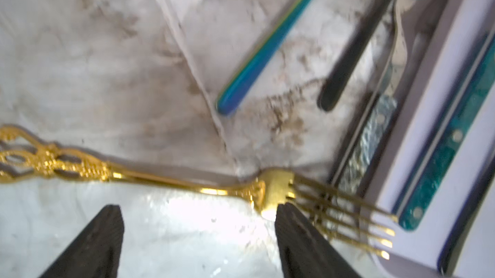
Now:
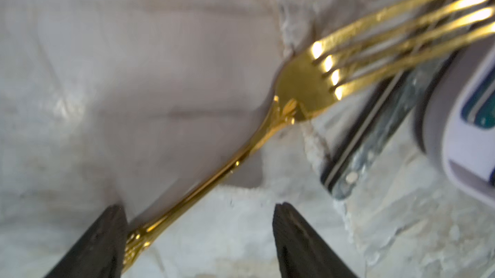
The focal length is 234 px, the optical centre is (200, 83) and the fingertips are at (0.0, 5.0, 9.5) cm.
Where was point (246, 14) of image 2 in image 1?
[210, 166]
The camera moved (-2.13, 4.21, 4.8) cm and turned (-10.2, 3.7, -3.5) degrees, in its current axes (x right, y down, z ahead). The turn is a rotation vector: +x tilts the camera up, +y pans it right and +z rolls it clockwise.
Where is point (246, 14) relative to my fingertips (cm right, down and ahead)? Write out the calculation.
Match in image 1: (210, 166)
Lens distortion: small, but non-square pixels can throw off triangulation
Estimated depth ~ 8.3 cm
Right of the camera ~ 1.6 cm
Down from the camera ~ -2.3 cm
From the fingertips = (right, down, depth) - fingertips = (1.6, -2.3, 8.3) - (0.0, 5.0, 9.5) = (1.6, -7.3, -1.2) cm
Between the fingers? no
